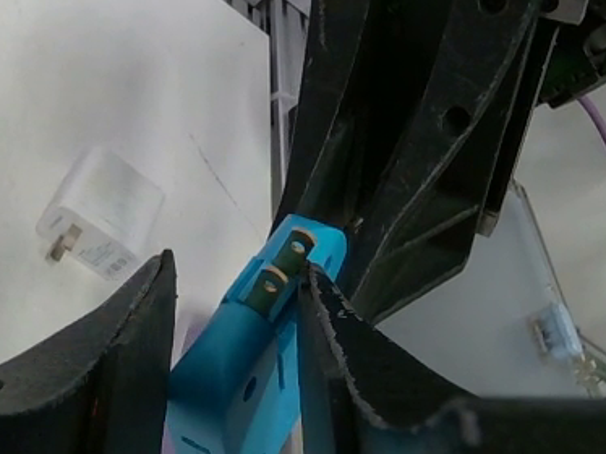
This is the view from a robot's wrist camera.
From the camera's view, to which side is the gripper displaced from the white plug @ (98, 219), left or right?
Answer:
right
From the camera's angle, does the white plug @ (98, 219) head right if it's pushed away from the blue plug @ (235, 409)?
Answer:
no
